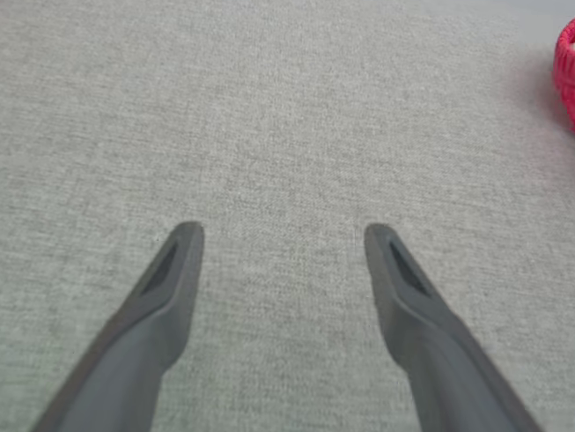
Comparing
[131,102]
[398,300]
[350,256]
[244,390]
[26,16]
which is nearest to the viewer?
[398,300]

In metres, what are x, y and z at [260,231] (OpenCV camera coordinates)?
(-0.009, 0.005, 0.140)

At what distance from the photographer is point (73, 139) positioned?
14.9 cm

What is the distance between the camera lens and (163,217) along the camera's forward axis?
13.7 centimetres

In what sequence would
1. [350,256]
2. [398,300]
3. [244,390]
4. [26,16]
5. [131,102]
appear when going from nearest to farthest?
[398,300] < [244,390] < [350,256] < [131,102] < [26,16]

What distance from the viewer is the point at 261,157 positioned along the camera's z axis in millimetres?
160

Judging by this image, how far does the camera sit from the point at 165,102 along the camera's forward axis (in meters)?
0.17

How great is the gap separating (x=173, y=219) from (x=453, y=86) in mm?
159

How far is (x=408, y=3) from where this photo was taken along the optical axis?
281 millimetres

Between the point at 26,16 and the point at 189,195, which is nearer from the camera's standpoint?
the point at 189,195

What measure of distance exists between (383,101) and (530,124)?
0.08m

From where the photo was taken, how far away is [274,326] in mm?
123

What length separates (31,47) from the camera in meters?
0.17

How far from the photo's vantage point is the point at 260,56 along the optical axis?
20.0cm

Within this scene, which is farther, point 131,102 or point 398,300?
point 131,102

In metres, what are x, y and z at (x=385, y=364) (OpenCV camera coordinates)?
(0.028, 0.042, 0.122)

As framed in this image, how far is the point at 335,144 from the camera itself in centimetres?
17.1

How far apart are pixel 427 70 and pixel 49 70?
0.577 feet

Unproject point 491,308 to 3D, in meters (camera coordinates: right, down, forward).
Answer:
(0.067, 0.030, 0.139)

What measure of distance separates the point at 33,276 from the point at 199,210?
1.97 inches

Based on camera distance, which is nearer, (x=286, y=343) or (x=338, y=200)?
(x=286, y=343)

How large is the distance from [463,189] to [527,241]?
0.03 metres

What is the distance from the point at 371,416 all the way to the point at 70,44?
0.18 metres
